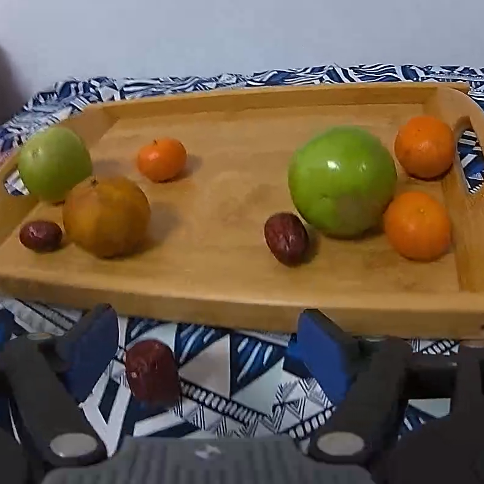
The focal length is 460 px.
What is the 3D position of the dark date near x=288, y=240 relative to the camera, given as x, y, z in millimeters with axes x right, y down, z forward?
40, 18, 231

